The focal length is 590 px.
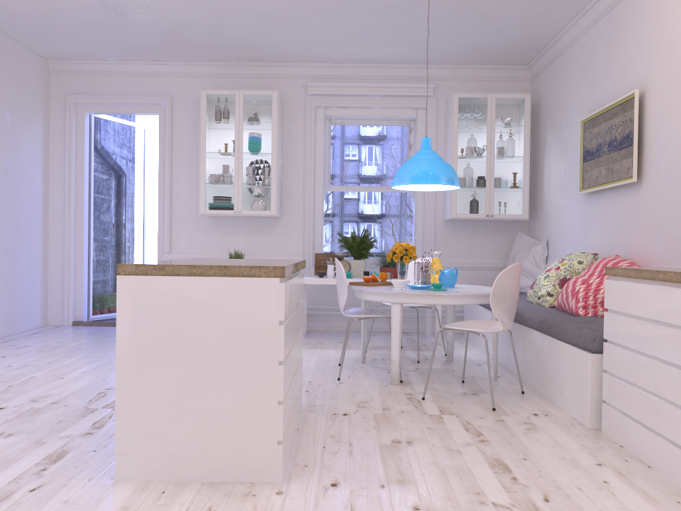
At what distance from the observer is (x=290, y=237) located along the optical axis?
21.5 feet

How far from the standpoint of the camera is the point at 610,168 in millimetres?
4372

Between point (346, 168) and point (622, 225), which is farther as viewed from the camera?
point (346, 168)

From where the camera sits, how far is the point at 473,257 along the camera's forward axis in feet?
21.4

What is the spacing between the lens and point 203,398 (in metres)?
2.29

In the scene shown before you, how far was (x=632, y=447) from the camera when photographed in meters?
2.68

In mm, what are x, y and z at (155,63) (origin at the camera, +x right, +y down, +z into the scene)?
(-2033, -2106, 6474)

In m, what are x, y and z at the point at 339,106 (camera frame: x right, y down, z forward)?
(-0.01, -1.65, 6.52)

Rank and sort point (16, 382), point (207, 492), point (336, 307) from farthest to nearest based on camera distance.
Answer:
point (336, 307) → point (16, 382) → point (207, 492)

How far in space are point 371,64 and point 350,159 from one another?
1.05 meters

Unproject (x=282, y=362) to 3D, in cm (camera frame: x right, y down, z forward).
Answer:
(-23, 43, 235)

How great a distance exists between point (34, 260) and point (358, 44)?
4.08 m

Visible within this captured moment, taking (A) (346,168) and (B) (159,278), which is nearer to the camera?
(B) (159,278)

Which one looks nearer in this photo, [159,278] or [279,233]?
[159,278]

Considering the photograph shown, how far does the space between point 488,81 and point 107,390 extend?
5.01 meters

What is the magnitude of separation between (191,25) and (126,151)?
242cm

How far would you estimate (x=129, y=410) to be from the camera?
2.29 meters

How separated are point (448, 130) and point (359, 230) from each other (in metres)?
3.80

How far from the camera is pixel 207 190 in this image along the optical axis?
615 cm

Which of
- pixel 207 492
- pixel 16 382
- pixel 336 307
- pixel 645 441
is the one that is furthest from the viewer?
pixel 336 307

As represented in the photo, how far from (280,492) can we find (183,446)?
0.42 meters

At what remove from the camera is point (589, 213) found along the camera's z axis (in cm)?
490

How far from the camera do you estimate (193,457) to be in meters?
2.29
